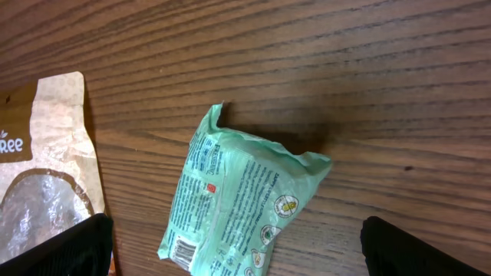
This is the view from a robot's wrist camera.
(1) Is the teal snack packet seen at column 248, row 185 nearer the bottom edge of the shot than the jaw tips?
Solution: No.
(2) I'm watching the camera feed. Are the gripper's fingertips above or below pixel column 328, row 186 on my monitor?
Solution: In the picture, the gripper's fingertips are below pixel column 328, row 186.
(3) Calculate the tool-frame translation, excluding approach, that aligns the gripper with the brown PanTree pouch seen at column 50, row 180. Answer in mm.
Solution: In the gripper frame, pointing the fingers straight at the brown PanTree pouch seen at column 50, row 180 calls for a shift of 153 mm to the left and 42 mm down.
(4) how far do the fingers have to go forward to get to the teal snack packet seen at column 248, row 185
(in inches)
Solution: The forward distance from the fingertips along the gripper's pointing direction to the teal snack packet seen at column 248, row 185 is 1.2 in.
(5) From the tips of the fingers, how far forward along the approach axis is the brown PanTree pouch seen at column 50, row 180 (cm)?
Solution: The gripper's remaining advance to be level with the brown PanTree pouch seen at column 50, row 180 is 9.0 cm.
